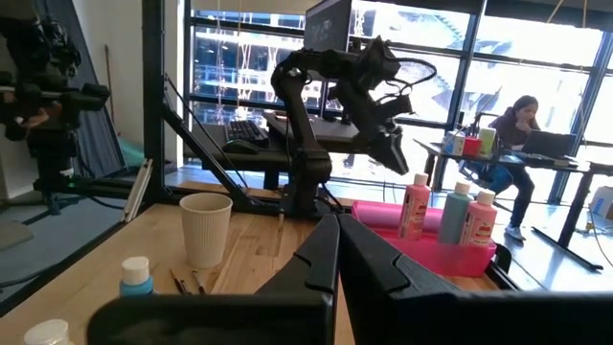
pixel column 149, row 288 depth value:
35 cm
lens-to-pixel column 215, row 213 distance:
48 cm
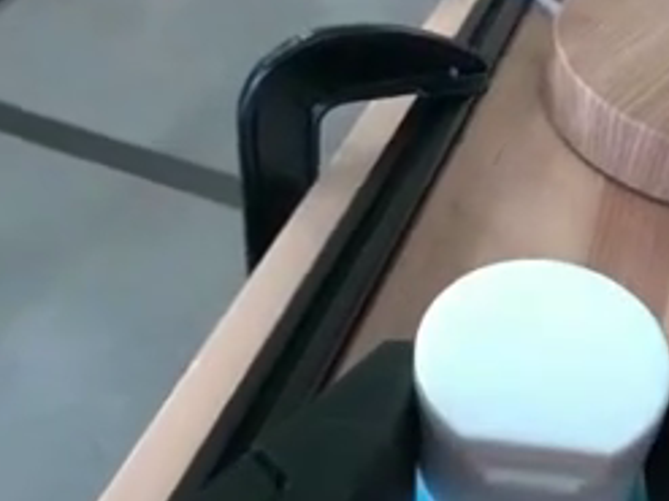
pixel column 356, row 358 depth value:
29 cm
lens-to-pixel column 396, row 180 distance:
33 cm
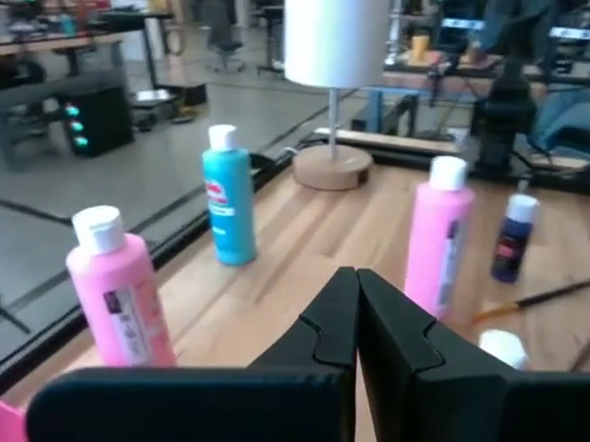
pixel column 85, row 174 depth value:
303 cm
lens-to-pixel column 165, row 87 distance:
455 cm
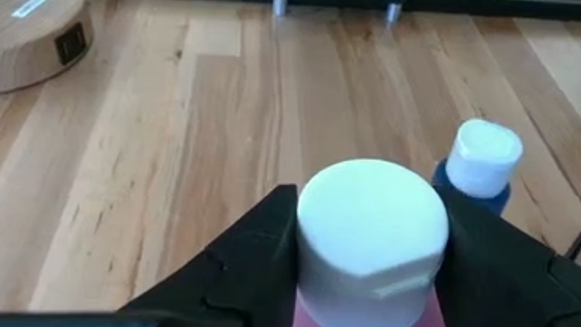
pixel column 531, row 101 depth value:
39 cm
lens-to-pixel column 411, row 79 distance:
40 cm
